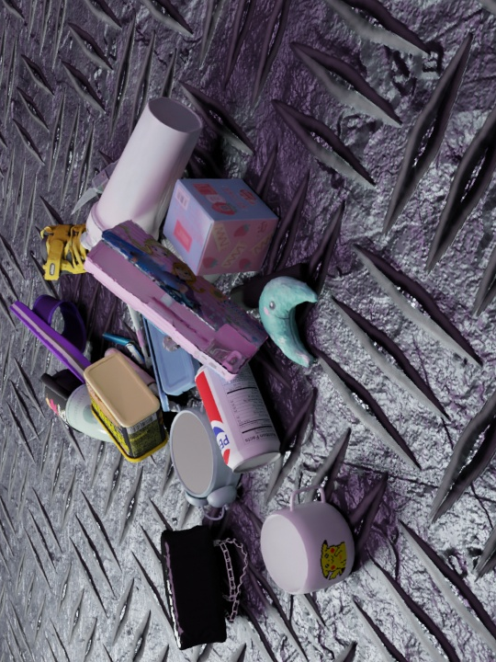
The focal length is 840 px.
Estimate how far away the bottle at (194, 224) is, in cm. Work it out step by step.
Edge pixels: (210, 179), (210, 281)
Physical size across the view ≈ 13.5 cm
Apparent size = 281 − 179 = 102 px
Depth = focal length × physical size / apparent size = 840 × 13.5 / 102 = 111.2 cm
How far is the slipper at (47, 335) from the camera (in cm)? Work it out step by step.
Edge pixels: (10, 305), (82, 378)
Physical size across the view ≈ 17.9 cm
Apparent size = √((82 − 10)² + (378 − 305)²) = 103 px
Depth = focal length × physical size / apparent size = 840 × 17.9 / 103 = 146.0 cm
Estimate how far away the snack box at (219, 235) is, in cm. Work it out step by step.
Edge pixels: (163, 227), (276, 227)
Physical size across the view ≈ 13.5 cm
Apparent size = 276 − 163 = 113 px
Depth = focal length × physical size / apparent size = 840 × 13.5 / 113 = 100.4 cm
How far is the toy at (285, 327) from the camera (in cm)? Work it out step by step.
Edge pixels: (292, 277), (290, 359)
Physical size across the view ≈ 9.2 cm
Apparent size = √((292 − 290)² + (359 − 277)²) = 82 px
Depth = focal length × physical size / apparent size = 840 × 9.2 / 82 = 94.2 cm
